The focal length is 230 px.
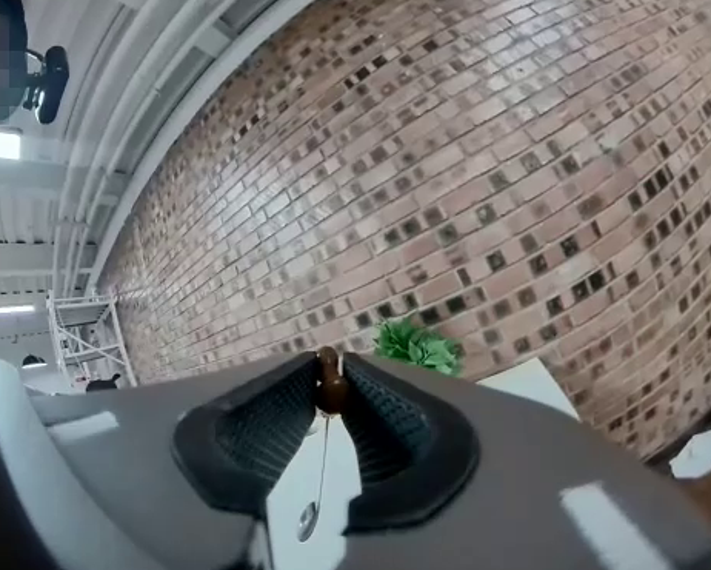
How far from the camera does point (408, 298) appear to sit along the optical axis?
0.657 m

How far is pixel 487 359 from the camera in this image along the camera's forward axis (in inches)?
23.74

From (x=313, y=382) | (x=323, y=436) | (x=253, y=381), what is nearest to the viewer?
(x=253, y=381)

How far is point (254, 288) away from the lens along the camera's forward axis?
857 mm

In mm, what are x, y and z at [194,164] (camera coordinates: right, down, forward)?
(-832, -602, 929)

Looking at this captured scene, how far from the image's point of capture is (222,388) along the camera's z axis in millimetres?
67

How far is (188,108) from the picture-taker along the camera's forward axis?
911mm

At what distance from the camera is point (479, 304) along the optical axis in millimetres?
592

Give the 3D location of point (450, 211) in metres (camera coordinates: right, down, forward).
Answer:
(0.255, -0.187, 0.581)

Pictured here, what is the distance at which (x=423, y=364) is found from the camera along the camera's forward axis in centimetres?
51.6

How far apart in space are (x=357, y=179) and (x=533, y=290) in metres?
0.576

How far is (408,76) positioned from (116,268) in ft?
8.585

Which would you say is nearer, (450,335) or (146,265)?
(450,335)

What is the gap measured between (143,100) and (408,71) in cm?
141.8

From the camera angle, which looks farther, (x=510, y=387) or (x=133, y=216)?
(x=133, y=216)

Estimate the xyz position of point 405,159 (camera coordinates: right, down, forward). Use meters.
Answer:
(0.149, -0.351, 0.596)

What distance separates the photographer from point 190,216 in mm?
973

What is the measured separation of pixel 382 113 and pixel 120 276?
2.345 meters

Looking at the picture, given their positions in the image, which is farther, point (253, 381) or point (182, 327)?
point (182, 327)

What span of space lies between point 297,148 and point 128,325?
6.849 ft

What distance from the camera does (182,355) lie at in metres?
1.139

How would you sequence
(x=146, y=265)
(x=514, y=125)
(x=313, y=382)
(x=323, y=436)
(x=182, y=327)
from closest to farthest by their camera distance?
(x=313, y=382) → (x=514, y=125) → (x=323, y=436) → (x=182, y=327) → (x=146, y=265)

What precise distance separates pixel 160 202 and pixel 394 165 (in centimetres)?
140.6
